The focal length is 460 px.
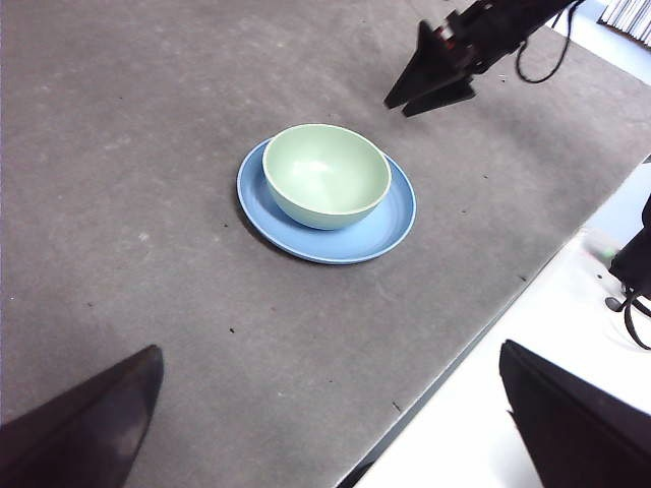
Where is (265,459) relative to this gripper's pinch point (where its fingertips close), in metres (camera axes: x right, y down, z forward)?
(-0.052, 0.134, 0.231)

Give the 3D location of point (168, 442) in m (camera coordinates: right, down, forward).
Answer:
(-0.124, 0.149, 0.348)

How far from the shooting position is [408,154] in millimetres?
614

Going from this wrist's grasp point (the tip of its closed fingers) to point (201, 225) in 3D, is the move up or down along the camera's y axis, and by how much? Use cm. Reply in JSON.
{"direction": "up", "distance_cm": 5.0}

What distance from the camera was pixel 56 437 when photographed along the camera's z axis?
82mm

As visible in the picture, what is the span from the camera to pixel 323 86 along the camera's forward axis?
2.208 ft

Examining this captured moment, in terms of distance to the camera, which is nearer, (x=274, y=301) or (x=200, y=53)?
(x=274, y=301)

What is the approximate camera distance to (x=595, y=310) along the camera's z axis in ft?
1.646

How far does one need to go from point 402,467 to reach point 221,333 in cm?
18.7

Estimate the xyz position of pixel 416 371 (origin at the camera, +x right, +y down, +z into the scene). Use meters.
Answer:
(0.076, 0.116, 0.421)

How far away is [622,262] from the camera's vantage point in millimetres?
526

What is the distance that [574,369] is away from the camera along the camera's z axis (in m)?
0.452

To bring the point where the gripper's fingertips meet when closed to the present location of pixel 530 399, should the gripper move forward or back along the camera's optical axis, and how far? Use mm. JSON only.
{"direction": "back", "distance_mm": 19}

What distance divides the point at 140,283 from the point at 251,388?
0.471 ft

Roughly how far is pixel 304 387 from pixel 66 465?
12.55 inches

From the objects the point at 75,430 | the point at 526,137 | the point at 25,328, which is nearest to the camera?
the point at 75,430

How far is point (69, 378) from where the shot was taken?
363mm

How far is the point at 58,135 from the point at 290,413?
0.401 metres

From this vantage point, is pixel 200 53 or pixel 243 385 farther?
pixel 200 53

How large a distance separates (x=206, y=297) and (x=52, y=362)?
0.130 metres

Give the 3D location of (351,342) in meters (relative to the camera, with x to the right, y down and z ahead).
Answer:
(0.017, 0.091, 0.427)

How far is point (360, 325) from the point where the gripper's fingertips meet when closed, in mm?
322

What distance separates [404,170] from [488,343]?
244 mm

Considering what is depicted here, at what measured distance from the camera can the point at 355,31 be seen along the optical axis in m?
0.787

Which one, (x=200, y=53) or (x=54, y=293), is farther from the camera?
(x=200, y=53)

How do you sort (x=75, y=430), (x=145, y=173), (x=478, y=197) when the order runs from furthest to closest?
1. (x=478, y=197)
2. (x=145, y=173)
3. (x=75, y=430)

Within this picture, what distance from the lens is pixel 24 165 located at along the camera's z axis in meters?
0.484
